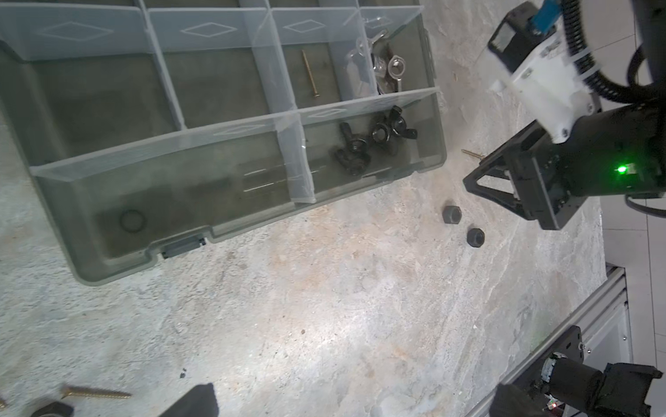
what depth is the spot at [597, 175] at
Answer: Its depth is about 19.6 centimeters.
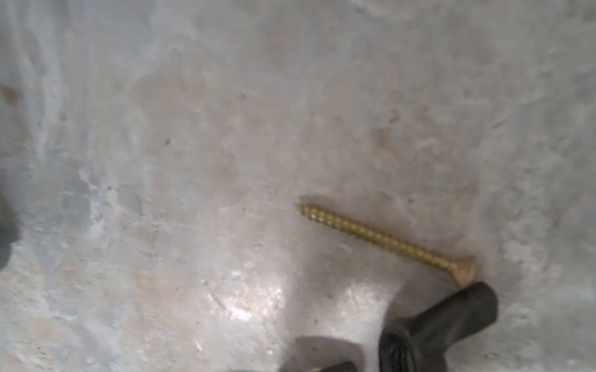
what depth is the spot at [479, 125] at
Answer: Its depth is about 7.4 centimeters.
